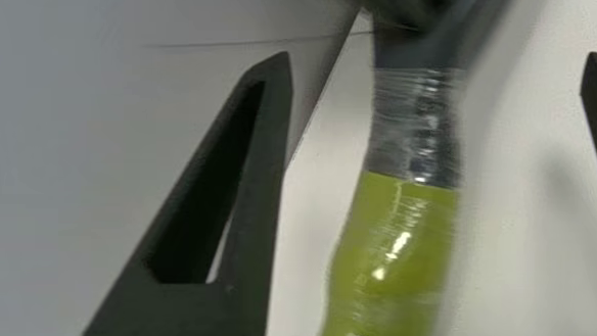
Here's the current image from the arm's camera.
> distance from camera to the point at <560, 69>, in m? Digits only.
0.17
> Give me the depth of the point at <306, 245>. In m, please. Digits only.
0.22
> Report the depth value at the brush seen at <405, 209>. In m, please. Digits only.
0.16
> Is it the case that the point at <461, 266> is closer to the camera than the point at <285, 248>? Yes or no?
Yes.
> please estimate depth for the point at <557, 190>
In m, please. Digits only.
0.17
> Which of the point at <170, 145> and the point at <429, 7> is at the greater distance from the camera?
point at <170, 145>
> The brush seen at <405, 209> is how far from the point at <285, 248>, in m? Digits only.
0.08
